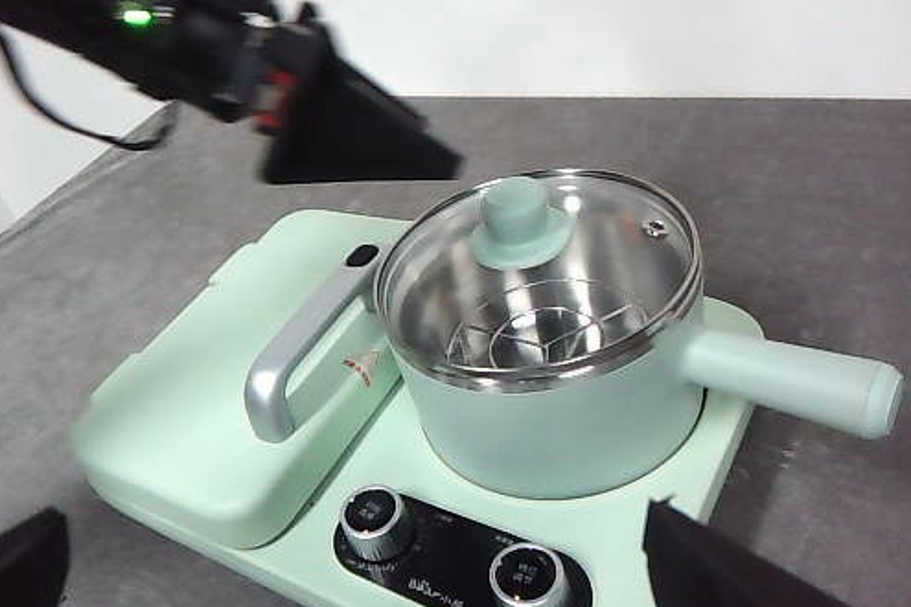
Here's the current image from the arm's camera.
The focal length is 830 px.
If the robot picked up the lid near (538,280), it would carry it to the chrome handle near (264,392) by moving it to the left in the frame.
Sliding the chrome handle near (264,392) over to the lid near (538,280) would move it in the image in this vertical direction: up.
